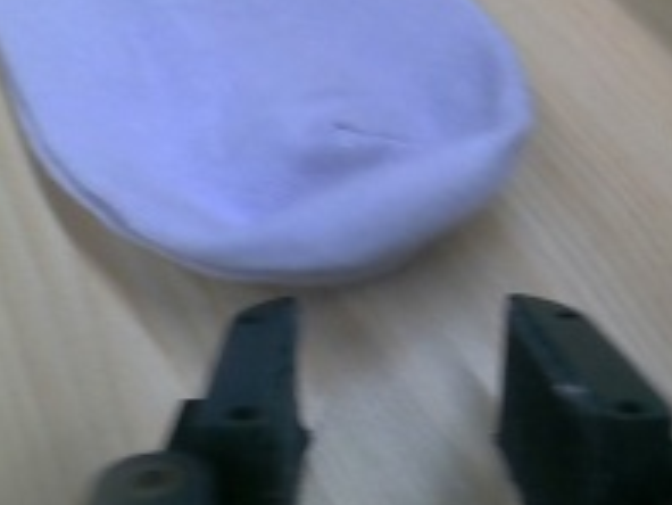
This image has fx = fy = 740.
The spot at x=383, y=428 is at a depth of 4.5 inches.
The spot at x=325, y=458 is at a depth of 4.4 inches.
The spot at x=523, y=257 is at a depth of 5.2 inches.
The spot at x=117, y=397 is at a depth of 4.6 inches.
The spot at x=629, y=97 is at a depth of 6.0 inches.
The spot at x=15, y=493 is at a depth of 4.3 inches.
